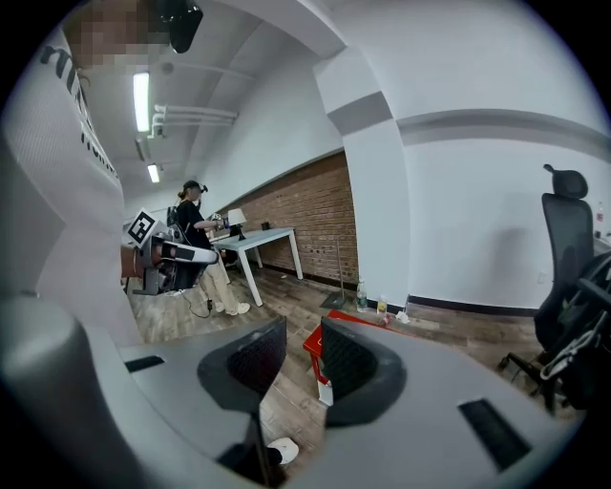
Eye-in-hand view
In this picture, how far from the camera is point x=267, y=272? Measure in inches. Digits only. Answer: 95.2
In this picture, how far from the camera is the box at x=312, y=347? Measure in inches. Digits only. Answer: 16.8
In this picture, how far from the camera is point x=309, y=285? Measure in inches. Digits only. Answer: 71.4
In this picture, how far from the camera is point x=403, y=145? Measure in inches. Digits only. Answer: 31.8
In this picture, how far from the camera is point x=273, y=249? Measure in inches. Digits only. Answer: 89.7
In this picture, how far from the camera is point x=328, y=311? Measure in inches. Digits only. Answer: 50.5
